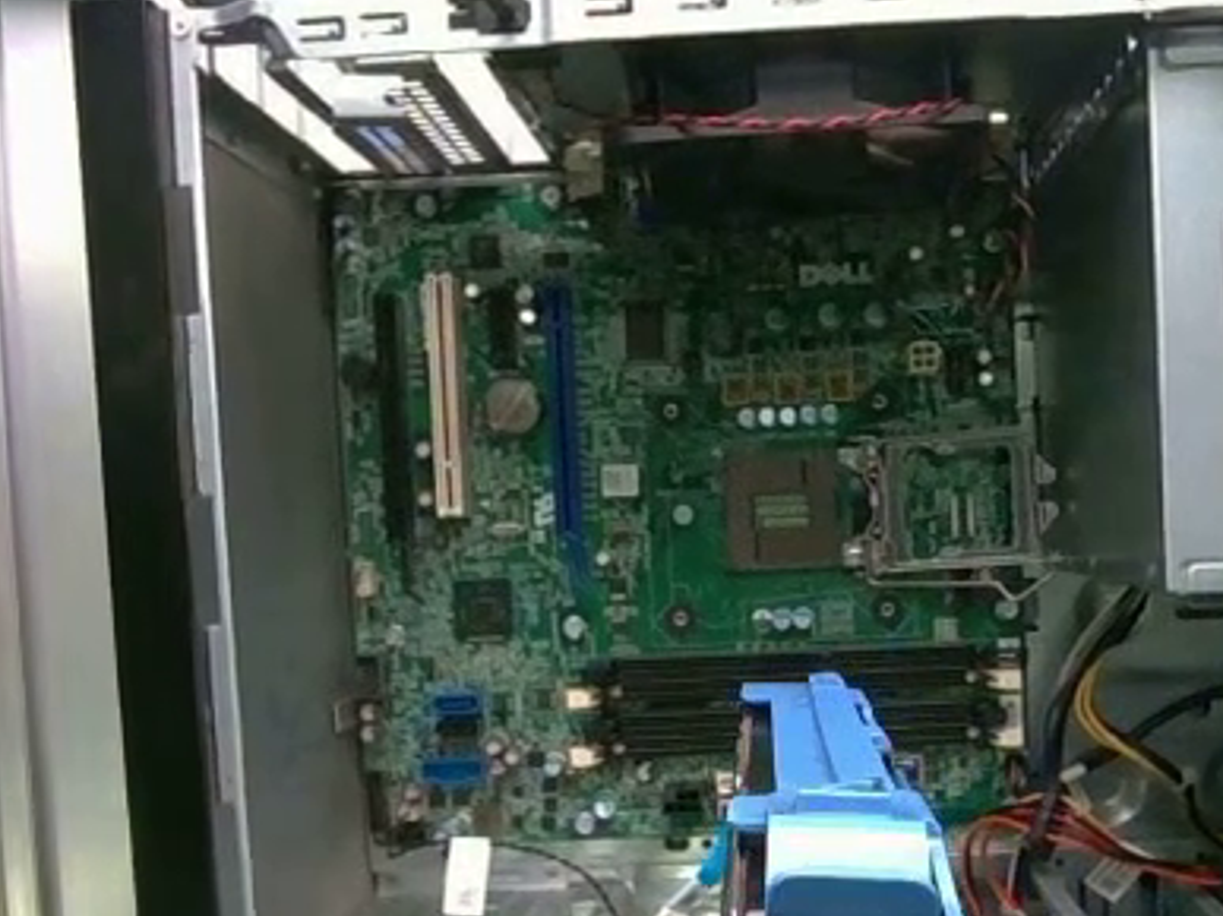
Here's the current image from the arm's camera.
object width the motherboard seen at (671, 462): 245 mm
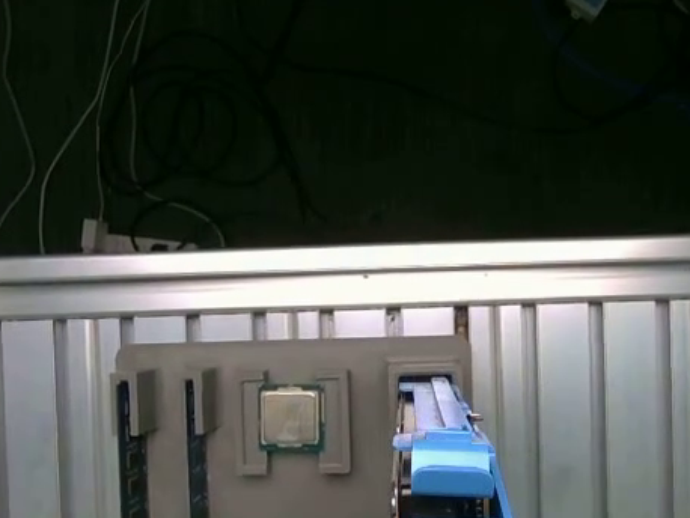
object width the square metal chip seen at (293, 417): 34 mm
